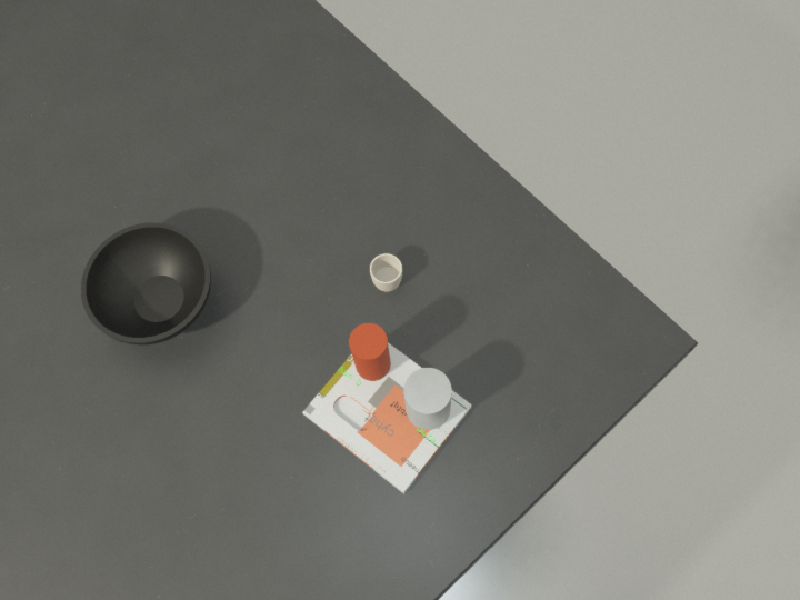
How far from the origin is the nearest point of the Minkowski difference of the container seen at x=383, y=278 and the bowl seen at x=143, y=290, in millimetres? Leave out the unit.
154
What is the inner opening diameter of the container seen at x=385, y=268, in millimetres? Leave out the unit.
29
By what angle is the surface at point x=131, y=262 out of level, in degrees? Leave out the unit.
46
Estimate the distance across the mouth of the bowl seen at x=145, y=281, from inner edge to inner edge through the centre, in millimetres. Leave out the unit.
115
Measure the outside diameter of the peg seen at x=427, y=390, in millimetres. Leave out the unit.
42
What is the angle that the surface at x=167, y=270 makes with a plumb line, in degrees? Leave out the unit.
55
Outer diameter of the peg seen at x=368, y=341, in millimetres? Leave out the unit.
34
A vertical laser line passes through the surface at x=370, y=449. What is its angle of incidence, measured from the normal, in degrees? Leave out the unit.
0
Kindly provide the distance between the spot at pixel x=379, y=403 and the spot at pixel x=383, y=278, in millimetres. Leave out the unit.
132
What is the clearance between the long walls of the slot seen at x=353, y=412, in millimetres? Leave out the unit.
22
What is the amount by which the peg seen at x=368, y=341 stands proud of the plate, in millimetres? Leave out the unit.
68
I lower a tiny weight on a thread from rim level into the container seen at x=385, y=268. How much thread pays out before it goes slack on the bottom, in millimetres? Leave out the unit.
25
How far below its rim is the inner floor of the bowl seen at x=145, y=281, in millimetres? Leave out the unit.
46
